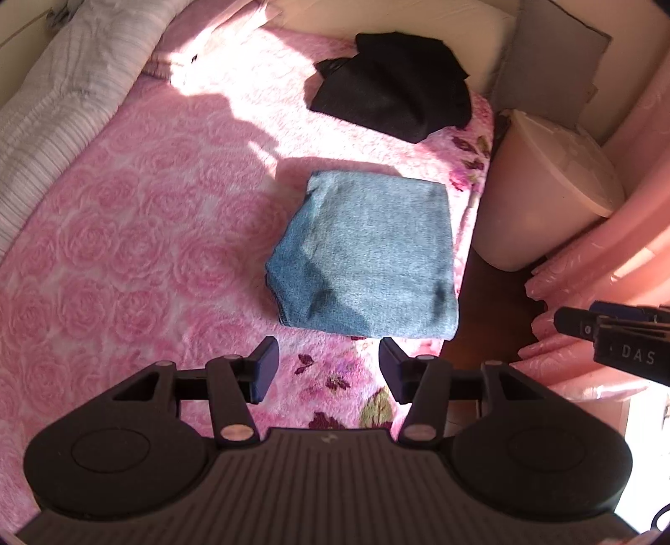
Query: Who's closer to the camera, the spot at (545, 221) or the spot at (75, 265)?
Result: spot at (75, 265)
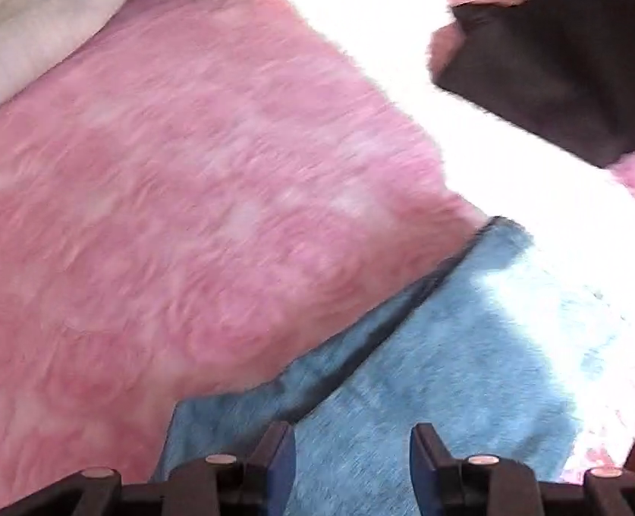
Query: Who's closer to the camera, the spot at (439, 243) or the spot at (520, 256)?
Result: spot at (520, 256)
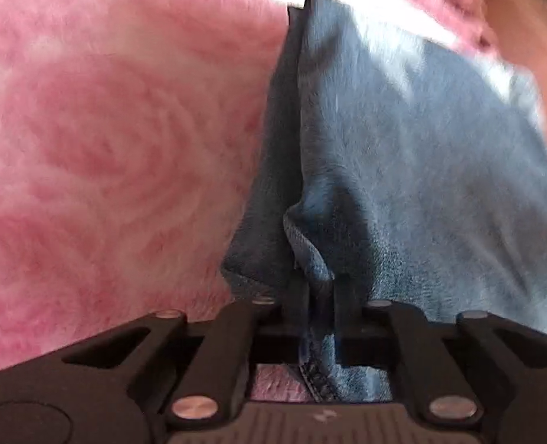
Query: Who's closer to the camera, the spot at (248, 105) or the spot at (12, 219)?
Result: spot at (12, 219)
